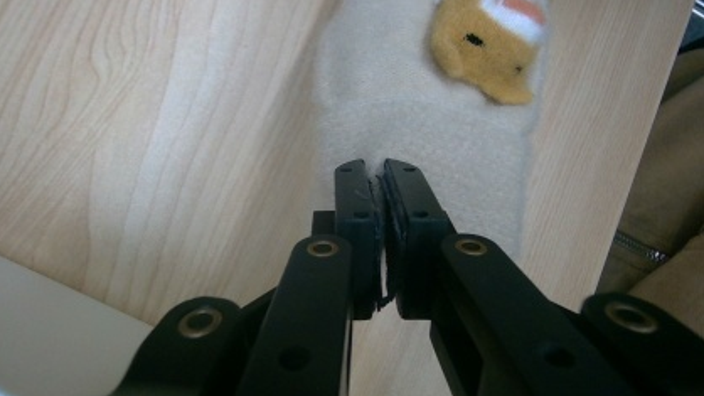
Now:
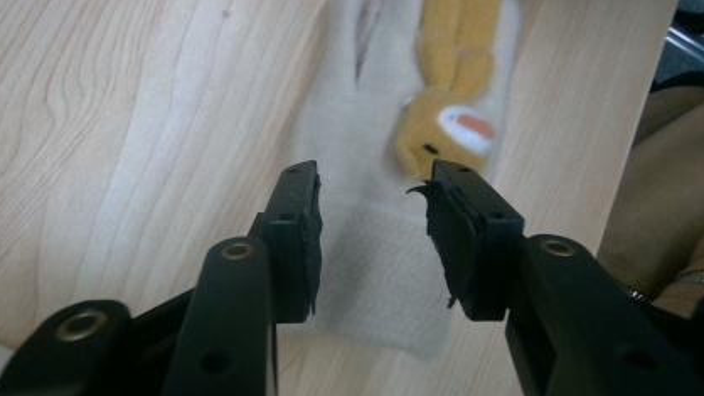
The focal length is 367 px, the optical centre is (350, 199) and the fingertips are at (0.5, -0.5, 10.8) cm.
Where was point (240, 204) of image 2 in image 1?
[274, 156]
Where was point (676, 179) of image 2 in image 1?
[701, 136]
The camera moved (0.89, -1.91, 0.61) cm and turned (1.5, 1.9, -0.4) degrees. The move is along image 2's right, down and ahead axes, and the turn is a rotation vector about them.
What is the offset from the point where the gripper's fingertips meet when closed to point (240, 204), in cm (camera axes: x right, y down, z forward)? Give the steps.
In image 1: (274, 156)
Lens distortion: small
With the camera's turn undone = (274, 156) rotated by (-1.5, -1.9, 0.4) degrees = (262, 165)
Parallax in y = 165 - 204 = -39 px
Pixels from centre = 165 - 199 = -34 px
Depth = (focal length · move down - pixels from centre · move ahead) / parallax = (367 · (-1.91) - (-34) · 0.61) / (-39) = (-700.97 - (-20.74)) / (-39) = -680.23 / (-39) = 17.4 cm
Right of the camera = (x - centre x) · depth / focal length = (240 - 350) · 17.4 / 367 = -5.2 cm
Down from the camera = (y - centre y) · depth / focal length = (204 - 199) · 17.4 / 367 = 0.2 cm
Offset = (right, down, depth) - fingertips = (-5.2, 0.2, 17.4) - (0.5, -0.5, 10.8) = (-5.7, 0.7, 6.6) cm
Between the fingers? no
